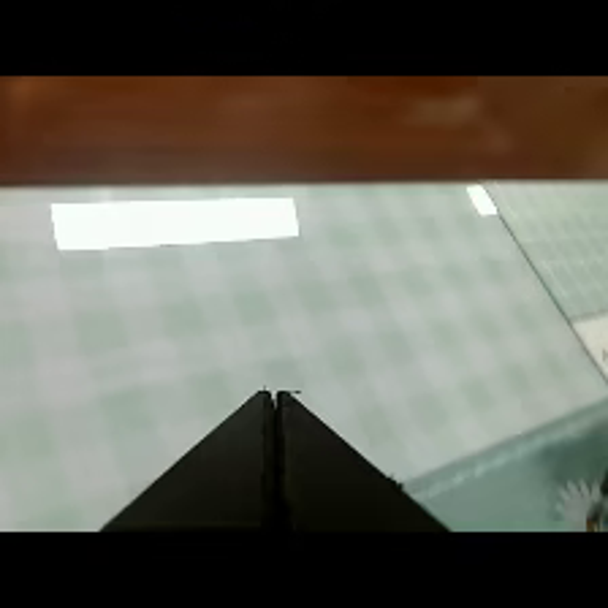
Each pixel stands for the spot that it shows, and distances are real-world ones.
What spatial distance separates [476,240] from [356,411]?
35.5 centimetres

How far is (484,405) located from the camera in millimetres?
691

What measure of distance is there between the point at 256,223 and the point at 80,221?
0.600 ft

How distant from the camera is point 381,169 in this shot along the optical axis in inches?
32.54

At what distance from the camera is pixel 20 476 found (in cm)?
44.5

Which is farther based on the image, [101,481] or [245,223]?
[245,223]

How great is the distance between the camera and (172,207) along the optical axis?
635 millimetres

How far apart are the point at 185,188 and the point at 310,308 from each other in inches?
6.86

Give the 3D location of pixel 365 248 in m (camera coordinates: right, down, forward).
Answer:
(0.092, -0.075, 0.738)

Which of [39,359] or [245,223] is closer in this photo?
[39,359]

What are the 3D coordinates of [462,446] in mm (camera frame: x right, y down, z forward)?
(179, 132, 650)

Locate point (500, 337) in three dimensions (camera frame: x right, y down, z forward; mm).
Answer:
(253, 27, 761)

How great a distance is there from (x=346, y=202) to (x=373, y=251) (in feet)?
0.230

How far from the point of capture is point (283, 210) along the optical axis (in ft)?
2.323

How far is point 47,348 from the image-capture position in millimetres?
501

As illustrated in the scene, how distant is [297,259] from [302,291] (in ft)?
0.131

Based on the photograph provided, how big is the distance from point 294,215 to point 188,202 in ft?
0.405

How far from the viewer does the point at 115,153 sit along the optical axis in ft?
2.081

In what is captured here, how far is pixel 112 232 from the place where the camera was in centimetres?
58.7

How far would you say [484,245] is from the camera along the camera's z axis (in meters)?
0.852
